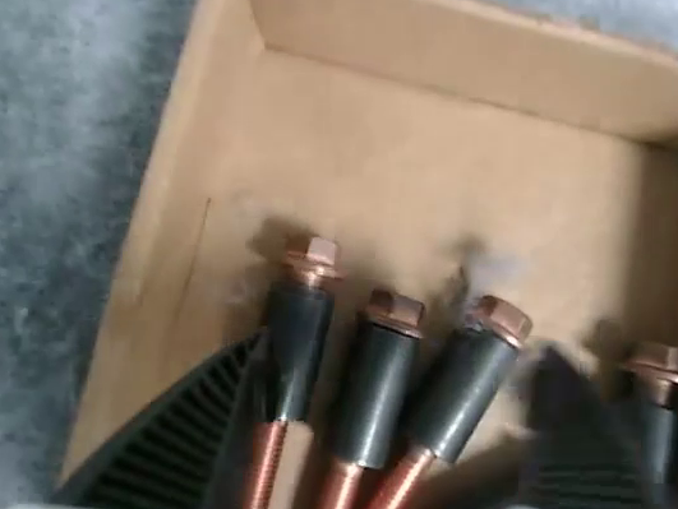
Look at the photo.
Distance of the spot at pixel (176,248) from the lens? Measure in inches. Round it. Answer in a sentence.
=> The spot at pixel (176,248) is at a depth of 6 inches.
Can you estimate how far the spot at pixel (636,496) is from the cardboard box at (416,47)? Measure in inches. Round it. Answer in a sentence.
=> The cardboard box at (416,47) and the spot at pixel (636,496) sit about 5 inches from each other.
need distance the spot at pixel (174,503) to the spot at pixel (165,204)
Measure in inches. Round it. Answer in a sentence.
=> The actual distance between the spot at pixel (174,503) and the spot at pixel (165,204) is close to 3 inches.
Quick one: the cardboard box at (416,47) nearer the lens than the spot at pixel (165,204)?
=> no
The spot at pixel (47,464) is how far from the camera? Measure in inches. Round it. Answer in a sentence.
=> The depth of the spot at pixel (47,464) is 6 inches.
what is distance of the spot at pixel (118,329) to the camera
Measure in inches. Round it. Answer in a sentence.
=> In this image, the depth of the spot at pixel (118,329) is roughly 5 inches.
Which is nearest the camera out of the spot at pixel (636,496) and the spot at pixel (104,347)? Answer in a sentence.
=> Comparing the spot at pixel (636,496) and the spot at pixel (104,347), the smaller distance from the camera belongs to the spot at pixel (636,496).
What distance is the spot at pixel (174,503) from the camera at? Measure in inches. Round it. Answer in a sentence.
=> The spot at pixel (174,503) is at a depth of 3 inches.
